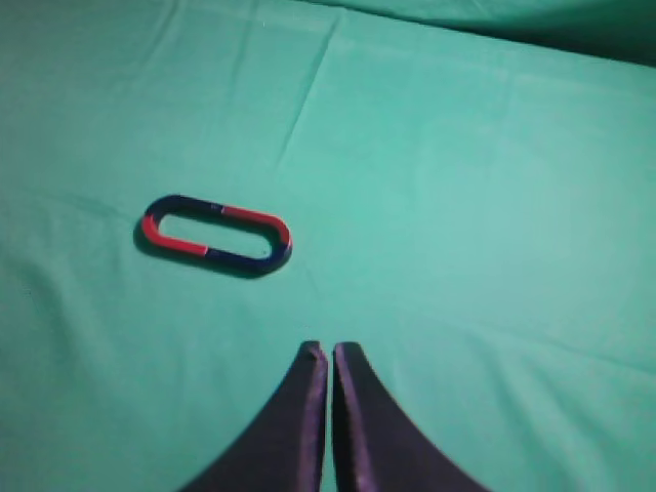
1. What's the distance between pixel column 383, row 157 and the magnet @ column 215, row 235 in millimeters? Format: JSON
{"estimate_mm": 217}
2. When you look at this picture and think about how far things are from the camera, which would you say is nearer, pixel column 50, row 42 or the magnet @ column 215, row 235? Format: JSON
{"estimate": "magnet @ column 215, row 235"}
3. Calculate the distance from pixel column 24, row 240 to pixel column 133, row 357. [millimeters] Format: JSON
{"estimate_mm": 203}
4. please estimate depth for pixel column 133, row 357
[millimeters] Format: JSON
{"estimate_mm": 507}
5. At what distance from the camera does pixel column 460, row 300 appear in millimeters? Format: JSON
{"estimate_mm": 516}
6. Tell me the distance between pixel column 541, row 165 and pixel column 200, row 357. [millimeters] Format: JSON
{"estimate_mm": 427}
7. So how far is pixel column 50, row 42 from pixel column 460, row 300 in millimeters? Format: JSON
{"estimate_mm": 673}
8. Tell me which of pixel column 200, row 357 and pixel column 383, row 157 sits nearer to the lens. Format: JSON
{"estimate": "pixel column 200, row 357"}
